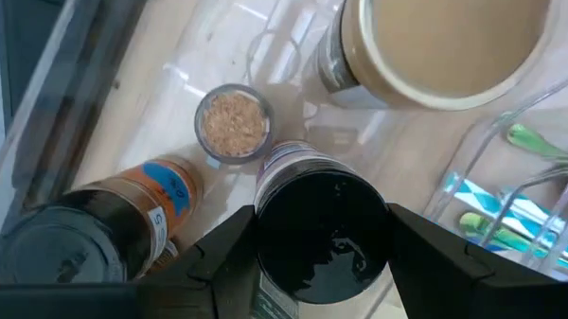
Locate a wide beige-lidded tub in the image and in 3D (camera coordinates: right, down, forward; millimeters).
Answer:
(438, 39), at (45, -35, 87)

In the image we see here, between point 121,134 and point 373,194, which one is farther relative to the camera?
point 121,134

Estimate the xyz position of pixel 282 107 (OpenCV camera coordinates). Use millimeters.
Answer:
(-1, -34, 202)

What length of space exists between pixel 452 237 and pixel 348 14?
0.070 meters

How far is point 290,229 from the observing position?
0.294 feet

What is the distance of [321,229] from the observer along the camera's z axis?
0.294 feet

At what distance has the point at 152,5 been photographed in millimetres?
188

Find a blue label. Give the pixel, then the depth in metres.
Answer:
[168, 184], 0.158 metres

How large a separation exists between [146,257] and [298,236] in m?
0.070

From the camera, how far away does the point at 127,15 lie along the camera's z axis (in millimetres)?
188

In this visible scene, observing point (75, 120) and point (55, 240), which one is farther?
point (75, 120)

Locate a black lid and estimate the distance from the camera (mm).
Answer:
[320,236], 90 mm

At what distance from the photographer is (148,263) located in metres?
0.125

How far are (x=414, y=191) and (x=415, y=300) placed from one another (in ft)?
0.480

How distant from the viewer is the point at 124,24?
0.189m

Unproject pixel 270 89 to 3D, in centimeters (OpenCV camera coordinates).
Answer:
(-0.9, -4.5, 20.0)

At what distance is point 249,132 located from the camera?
145 mm

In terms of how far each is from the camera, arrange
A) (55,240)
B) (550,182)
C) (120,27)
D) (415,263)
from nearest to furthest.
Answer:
(415,263)
(55,240)
(120,27)
(550,182)

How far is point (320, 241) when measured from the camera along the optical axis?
0.090 meters

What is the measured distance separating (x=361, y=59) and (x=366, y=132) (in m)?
0.117
